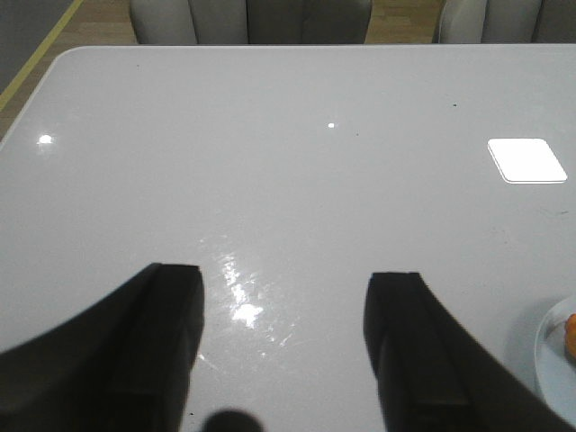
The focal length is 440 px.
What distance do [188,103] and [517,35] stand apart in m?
0.726

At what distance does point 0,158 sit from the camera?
1.860ft

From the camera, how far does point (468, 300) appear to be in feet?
1.410

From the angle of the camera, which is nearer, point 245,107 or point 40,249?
point 40,249

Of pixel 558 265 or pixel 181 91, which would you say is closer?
pixel 558 265

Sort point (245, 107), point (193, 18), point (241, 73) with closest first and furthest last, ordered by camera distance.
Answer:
point (245, 107)
point (241, 73)
point (193, 18)

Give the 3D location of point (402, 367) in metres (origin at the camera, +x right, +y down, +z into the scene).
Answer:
(0.021, 0.032, 0.082)

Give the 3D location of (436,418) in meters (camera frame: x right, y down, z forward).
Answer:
(0.024, 0.036, 0.073)

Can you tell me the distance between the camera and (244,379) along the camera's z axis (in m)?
0.375

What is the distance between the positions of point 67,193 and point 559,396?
536 mm

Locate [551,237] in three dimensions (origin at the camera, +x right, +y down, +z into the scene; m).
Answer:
(0.286, 0.045, 0.485)

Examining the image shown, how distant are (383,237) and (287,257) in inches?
4.28

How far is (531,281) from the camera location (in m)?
0.445

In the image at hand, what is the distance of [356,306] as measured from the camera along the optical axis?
0.424 metres

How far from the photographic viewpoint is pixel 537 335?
381 millimetres

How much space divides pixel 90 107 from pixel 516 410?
2.230 ft

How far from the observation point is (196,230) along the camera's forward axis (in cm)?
48.7

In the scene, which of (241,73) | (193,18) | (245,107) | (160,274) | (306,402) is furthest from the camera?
(193,18)

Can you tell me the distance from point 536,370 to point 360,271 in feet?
0.556

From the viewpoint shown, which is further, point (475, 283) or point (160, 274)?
point (475, 283)

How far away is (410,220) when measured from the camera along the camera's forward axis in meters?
0.499

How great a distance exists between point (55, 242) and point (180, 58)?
1.284 feet

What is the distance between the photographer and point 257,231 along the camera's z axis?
1.595 ft
